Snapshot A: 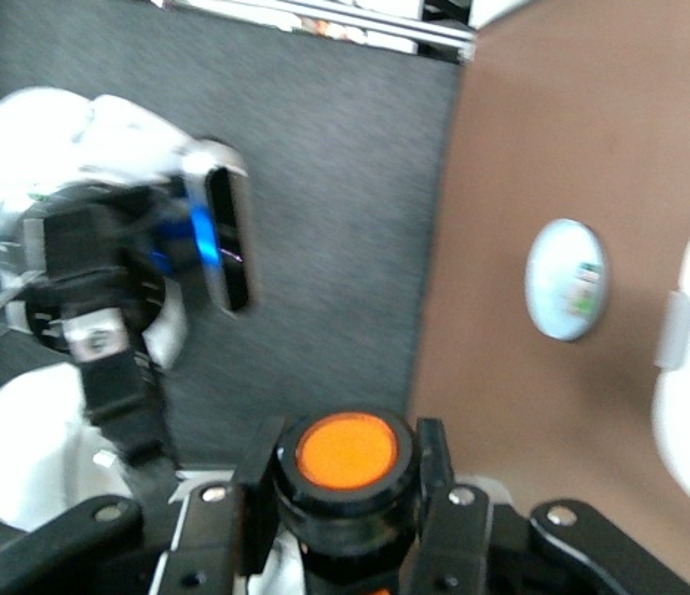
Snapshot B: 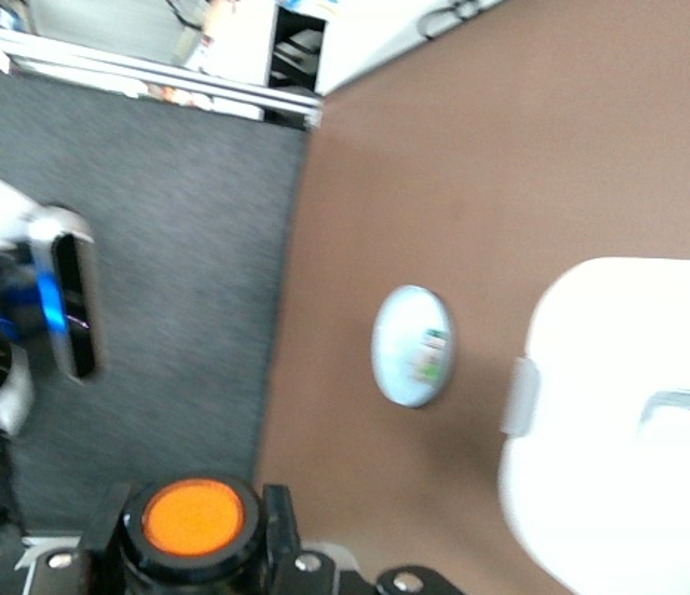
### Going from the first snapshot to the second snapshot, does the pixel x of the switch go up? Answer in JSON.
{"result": "no"}

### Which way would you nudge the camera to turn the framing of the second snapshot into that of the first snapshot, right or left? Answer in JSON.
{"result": "left"}

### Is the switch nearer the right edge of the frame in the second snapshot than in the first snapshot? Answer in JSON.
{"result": "no"}

